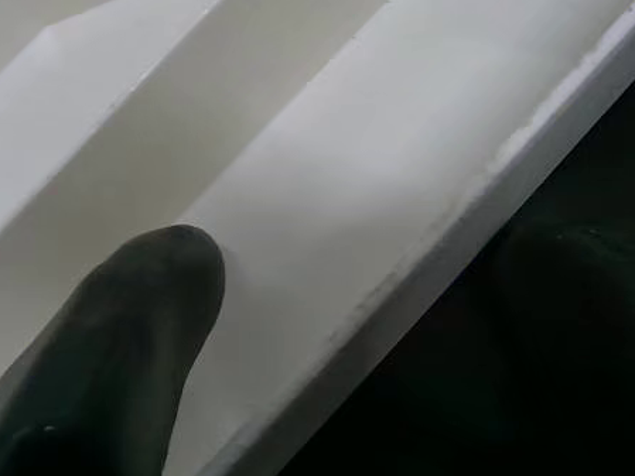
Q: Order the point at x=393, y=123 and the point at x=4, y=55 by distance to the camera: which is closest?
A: the point at x=393, y=123
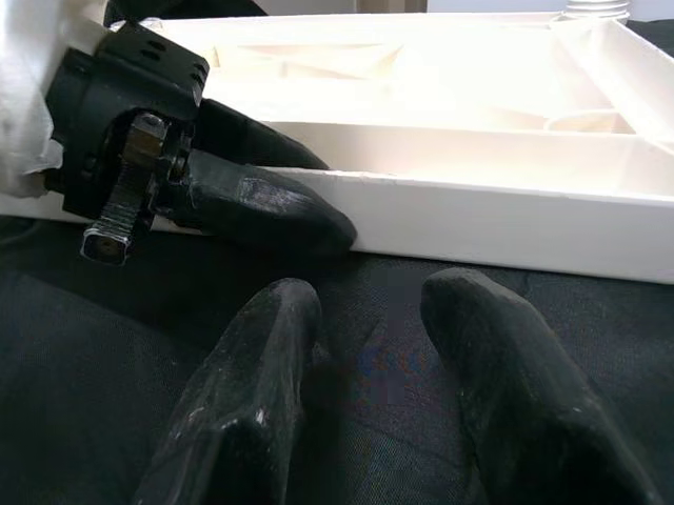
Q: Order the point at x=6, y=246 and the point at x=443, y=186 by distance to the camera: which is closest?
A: the point at x=443, y=186
